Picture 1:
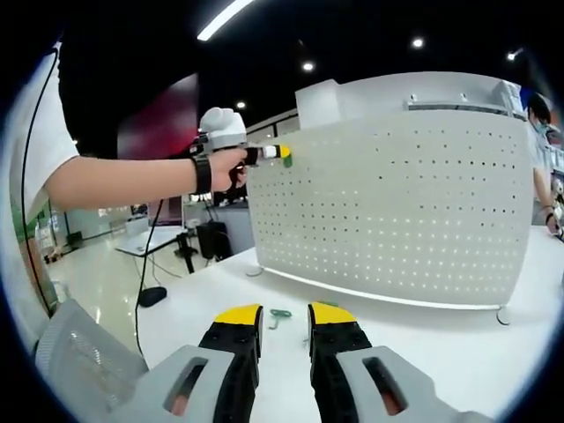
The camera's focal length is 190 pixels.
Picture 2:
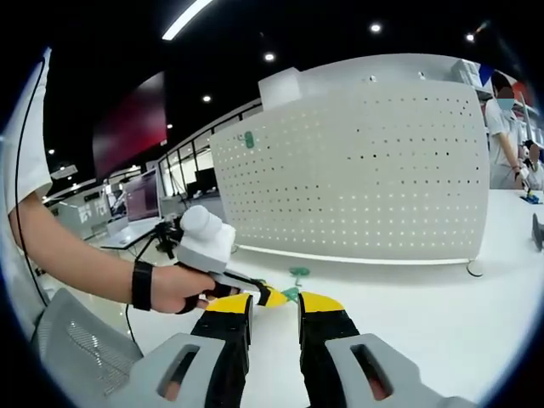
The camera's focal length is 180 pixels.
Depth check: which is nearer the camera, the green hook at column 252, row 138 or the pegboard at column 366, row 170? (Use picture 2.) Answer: the pegboard
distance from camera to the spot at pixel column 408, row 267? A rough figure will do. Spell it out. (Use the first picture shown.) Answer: twenty-nine centimetres
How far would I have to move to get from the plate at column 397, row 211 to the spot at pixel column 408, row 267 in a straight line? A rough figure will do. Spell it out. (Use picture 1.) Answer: eleven centimetres
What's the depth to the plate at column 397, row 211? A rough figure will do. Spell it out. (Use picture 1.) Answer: twenty-nine centimetres
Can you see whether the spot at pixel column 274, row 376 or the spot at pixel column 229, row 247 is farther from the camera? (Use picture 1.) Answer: the spot at pixel column 229, row 247
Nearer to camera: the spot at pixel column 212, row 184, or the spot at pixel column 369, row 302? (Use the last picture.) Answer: the spot at pixel column 369, row 302
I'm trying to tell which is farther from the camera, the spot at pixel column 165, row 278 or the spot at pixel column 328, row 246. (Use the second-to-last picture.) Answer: the spot at pixel column 165, row 278
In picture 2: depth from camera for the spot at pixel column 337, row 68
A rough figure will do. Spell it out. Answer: two hundred six centimetres
